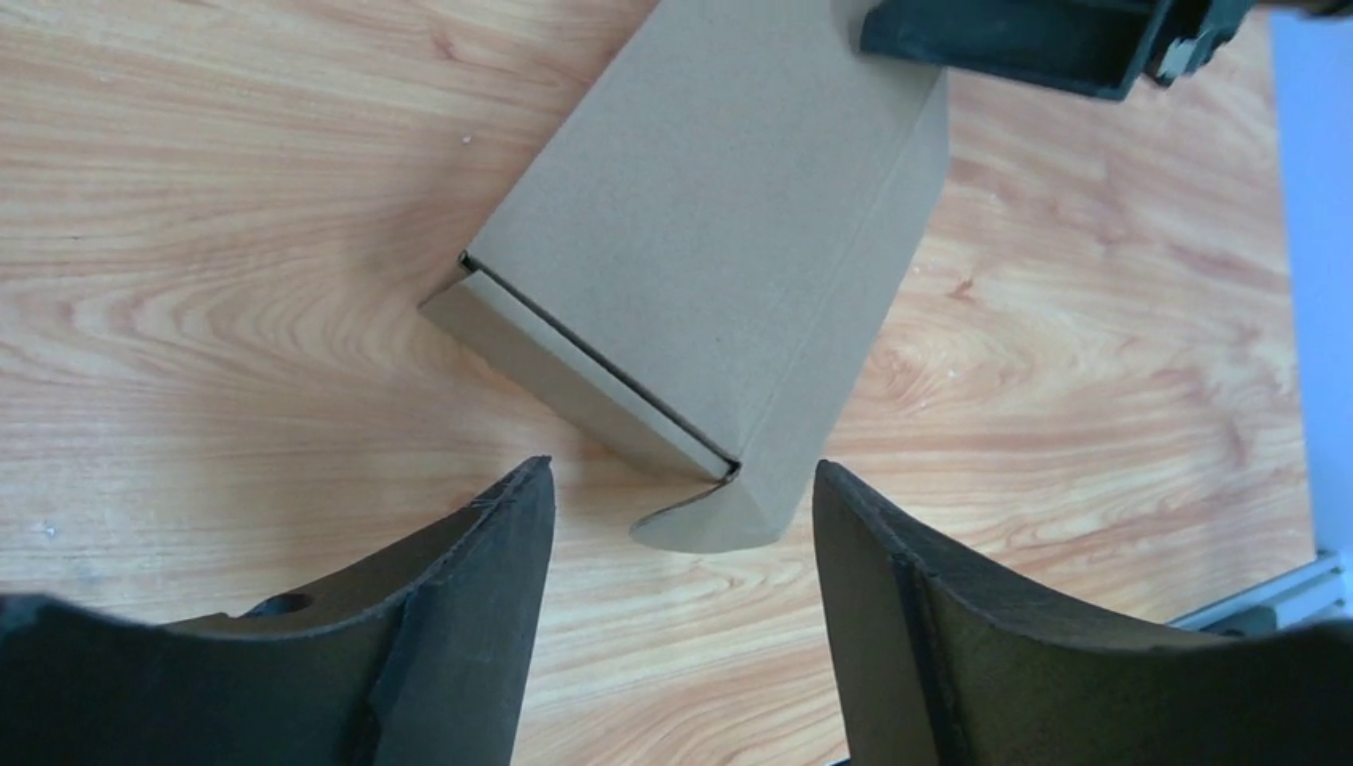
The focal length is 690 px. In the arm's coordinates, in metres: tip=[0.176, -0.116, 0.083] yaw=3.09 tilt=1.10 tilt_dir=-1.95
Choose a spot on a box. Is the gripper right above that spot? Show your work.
Box: pixel (688, 256)
Going straight down, the gripper lands at: (544, 468)
Offset right in the picture ≈ 0.018 m
Offset up in the picture ≈ 0.058 m
Picture right, in the arm's axes = (cos(yaw), sin(yaw)) = (cos(3.09), sin(3.09)) = (-0.999, 0.052)
Picture up, in the arm's axes = (-sin(yaw), cos(yaw)) = (-0.052, -0.999)
Move = offset right * picture right + offset up * picture up = 0.018 * (-0.999, 0.052) + 0.058 * (-0.052, -0.999) = (-0.021, -0.057) m
Goal = tip + move = (0.176, -0.116) + (-0.021, -0.057) = (0.155, -0.173) m
Distance to move = sqrt((-0.021)^2 + (-0.057)^2) = 0.061 m
Lined up (within 0.02 m)? 0.061 >= 0.02, so no
